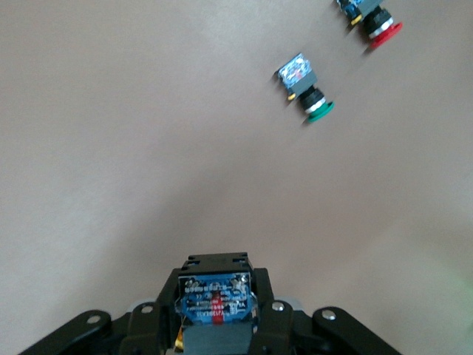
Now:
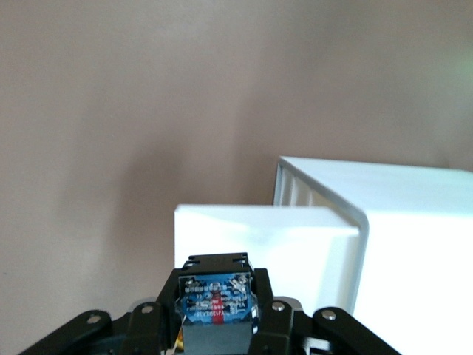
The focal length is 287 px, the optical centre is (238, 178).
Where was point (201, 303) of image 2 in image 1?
moved
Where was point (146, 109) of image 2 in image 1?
[128, 264]
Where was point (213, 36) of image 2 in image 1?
[220, 220]
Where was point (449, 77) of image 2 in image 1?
[435, 309]
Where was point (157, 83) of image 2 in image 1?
[147, 245]
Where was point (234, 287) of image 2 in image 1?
moved
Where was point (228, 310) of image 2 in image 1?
moved
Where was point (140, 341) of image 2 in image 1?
on the gripper
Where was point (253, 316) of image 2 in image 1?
moved
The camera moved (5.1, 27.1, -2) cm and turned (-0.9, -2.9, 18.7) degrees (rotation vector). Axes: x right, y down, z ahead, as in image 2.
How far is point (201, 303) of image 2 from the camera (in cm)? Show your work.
Same point in image 1: it moved, so can't triangulate
Depth: about 13.4 cm
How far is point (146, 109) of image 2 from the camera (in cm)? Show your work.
Same point in image 1: (128, 264)
Lens distortion: small
Without the rotation = (128, 264) rotated by (0.9, 2.9, -18.7) degrees = (176, 286)
Parallax in y = 286 - 109 = 177 px
Pixels from centre = 286 - 178 = 108 px
Depth = (focal length * move down - pixels from centre * move ahead) / parallax = (287 * 27.1 - 108 * (-2)) / 177 = (7777.7 - (-216)) / 177 = 7993.7 / 177 = 45.2 cm
